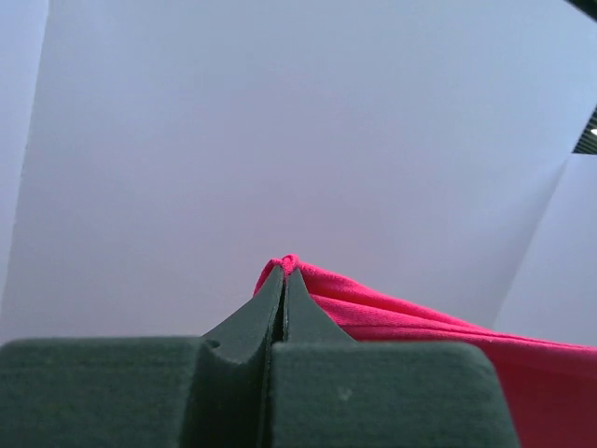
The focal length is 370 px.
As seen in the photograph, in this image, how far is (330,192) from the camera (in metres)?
0.780

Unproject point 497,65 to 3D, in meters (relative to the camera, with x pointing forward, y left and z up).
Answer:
(0.813, -0.442, 0.368)

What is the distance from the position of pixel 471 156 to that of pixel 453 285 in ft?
1.088

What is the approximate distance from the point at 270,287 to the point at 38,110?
0.658m

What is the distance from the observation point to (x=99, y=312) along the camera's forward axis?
2.315 feet

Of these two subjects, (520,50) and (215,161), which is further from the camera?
(520,50)

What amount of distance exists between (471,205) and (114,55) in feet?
2.712

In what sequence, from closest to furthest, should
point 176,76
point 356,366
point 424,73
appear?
1. point 356,366
2. point 176,76
3. point 424,73

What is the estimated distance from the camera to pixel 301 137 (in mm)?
726

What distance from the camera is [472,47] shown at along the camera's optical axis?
0.782 meters

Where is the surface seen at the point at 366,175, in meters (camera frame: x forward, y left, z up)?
(0.794, -0.141, 0.118)

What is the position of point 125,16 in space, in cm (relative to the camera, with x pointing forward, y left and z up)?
(58.2, 28.3, 34.3)

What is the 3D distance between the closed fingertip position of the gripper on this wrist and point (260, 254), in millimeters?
626

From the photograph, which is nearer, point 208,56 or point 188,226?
point 208,56

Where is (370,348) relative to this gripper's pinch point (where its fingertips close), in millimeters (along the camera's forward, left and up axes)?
(-116, -12, 5)

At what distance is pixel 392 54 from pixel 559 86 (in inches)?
18.30

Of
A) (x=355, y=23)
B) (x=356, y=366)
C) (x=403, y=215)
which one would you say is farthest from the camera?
(x=403, y=215)

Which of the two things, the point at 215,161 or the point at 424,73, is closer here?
the point at 215,161

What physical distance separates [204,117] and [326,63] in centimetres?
25.4

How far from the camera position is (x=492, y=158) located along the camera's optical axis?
2.900ft

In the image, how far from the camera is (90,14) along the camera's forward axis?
569mm

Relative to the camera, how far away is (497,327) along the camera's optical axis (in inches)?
39.93

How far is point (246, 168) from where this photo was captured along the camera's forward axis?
0.709 meters

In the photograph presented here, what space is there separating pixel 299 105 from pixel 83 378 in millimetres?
720

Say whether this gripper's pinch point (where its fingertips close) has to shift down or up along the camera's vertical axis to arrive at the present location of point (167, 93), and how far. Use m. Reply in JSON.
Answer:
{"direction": "up", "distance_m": 0.251}

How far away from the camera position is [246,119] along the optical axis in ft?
2.238

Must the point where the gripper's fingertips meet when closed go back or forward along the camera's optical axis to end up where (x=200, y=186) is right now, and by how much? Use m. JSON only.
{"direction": "forward", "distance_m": 0.542}
